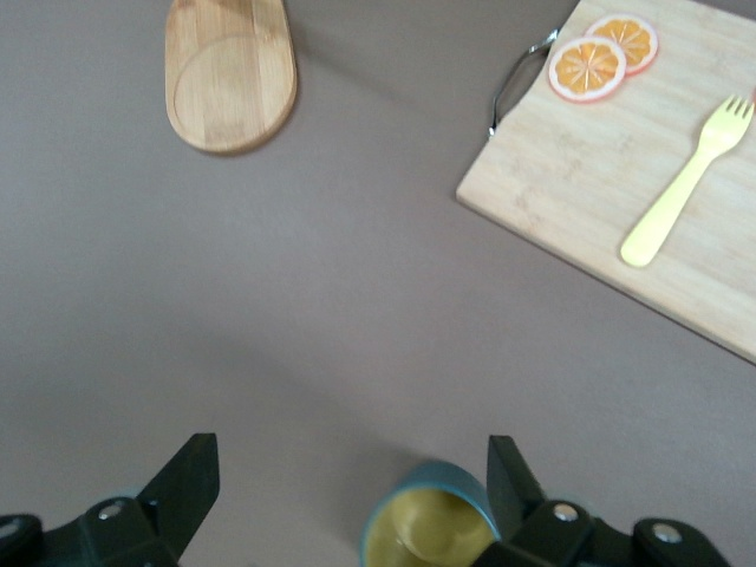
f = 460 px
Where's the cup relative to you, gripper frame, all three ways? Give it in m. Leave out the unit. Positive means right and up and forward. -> (0.050, -0.099, 0.105)
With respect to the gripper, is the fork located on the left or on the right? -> right
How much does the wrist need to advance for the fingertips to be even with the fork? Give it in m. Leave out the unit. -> 0.193
